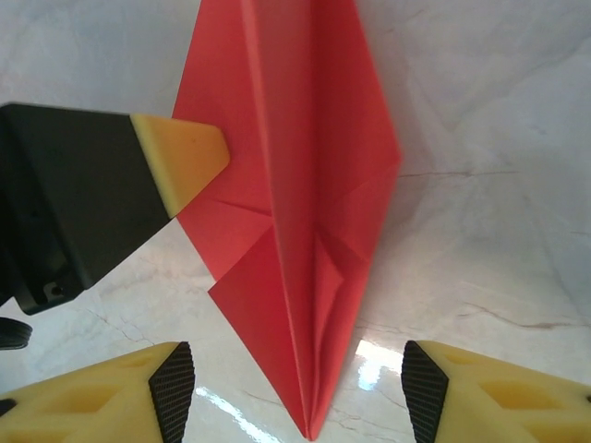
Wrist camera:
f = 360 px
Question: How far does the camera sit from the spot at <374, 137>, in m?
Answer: 0.131 metres.

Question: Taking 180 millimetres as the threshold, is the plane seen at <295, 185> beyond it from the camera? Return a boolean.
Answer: False

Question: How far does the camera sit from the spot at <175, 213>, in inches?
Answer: 4.8 inches.

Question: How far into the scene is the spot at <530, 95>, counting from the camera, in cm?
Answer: 10.9 centimetres.

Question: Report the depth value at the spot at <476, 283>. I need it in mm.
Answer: 122 millimetres.

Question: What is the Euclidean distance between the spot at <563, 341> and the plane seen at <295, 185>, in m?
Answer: 0.098 metres.

